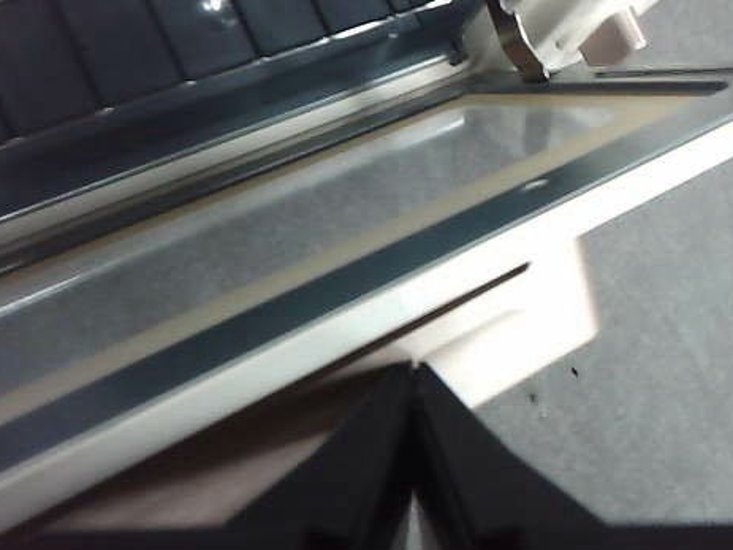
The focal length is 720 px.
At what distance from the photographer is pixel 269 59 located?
25.8 cm

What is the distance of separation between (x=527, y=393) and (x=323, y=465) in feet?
0.77

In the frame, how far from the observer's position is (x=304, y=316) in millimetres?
114

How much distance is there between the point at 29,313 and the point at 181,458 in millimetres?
94

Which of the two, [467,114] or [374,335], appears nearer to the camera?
[374,335]

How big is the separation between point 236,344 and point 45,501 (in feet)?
0.11

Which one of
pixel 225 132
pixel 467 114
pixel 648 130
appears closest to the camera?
pixel 648 130

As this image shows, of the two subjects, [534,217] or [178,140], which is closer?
[534,217]

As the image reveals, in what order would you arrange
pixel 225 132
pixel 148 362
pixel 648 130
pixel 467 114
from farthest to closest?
pixel 225 132 → pixel 467 114 → pixel 648 130 → pixel 148 362

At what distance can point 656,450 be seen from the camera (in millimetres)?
326

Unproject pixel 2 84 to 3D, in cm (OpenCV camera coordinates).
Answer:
(-11.6, -6.1, 23.5)

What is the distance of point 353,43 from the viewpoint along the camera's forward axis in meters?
0.27

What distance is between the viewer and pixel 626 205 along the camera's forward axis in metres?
0.12

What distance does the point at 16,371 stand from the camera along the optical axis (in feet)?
0.52

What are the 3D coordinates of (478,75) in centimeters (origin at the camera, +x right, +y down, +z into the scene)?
(4.4, -7.9, 27.9)

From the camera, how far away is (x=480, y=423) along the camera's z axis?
10.5cm

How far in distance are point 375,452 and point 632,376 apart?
0.863 ft

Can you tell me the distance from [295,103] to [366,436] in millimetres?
189

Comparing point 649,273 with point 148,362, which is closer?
point 148,362

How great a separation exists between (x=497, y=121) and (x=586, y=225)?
0.09 meters

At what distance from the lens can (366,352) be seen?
138 millimetres

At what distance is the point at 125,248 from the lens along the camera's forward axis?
22.2 cm

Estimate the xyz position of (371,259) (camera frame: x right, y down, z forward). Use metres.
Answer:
(0.001, -0.003, 0.125)
